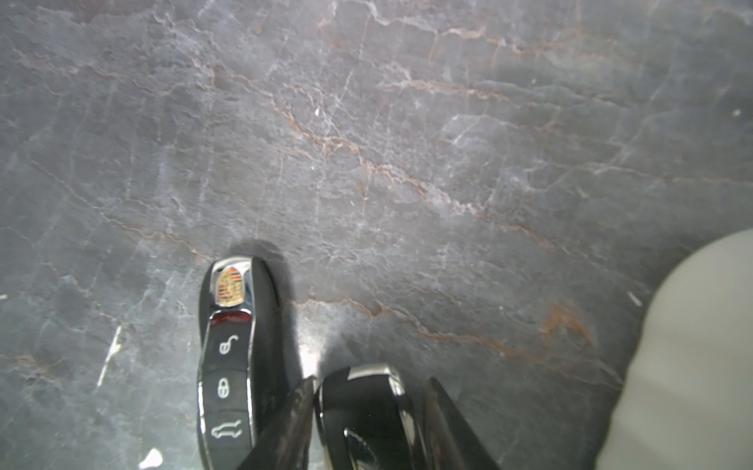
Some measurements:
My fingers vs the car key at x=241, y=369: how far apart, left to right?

Looks like 0.043 meters to the left.

